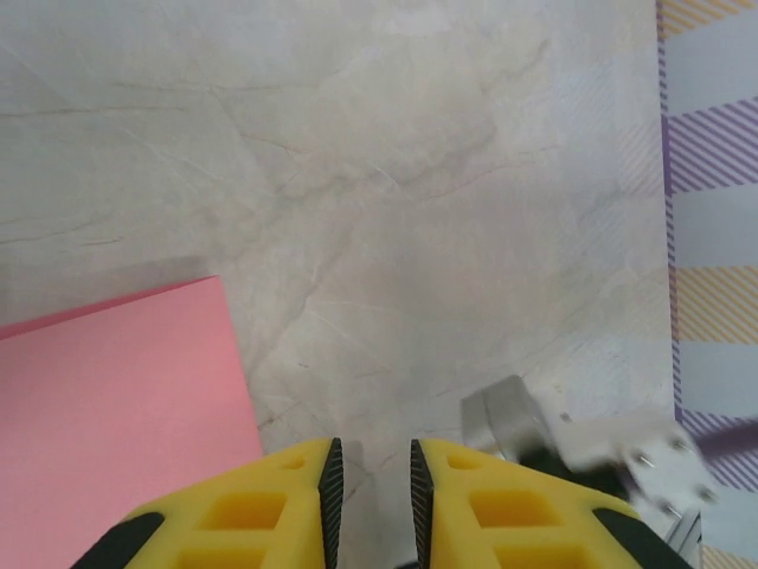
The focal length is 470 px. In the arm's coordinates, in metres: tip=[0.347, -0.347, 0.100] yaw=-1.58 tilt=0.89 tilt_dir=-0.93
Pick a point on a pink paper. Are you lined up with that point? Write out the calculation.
Pink paper: at (124, 402)
Going straight down, the gripper lands at: (199, 401)
Gap right in the image ≈ -0.023 m
Gap up in the image ≈ 0.003 m
Image right, in the arm's axes = (cos(yaw), sin(yaw)) = (cos(-1.58), sin(-1.58)) = (-0.009, -1.000)
Image up, in the arm's axes = (-sin(yaw), cos(yaw)) = (1.000, -0.009)
Move = gap right * image right + gap up * image up = -0.023 * (-0.009, -1.000) + 0.003 * (1.000, -0.009) = (0.003, 0.023) m
Goal = tip + move = (0.347, -0.347) + (0.003, 0.023) = (0.350, -0.324) m
Length of the move = sqrt(0.003^2 + 0.023^2) = 0.023 m
Lined up (within 0.02 m)? 0.023 >= 0.02, so no
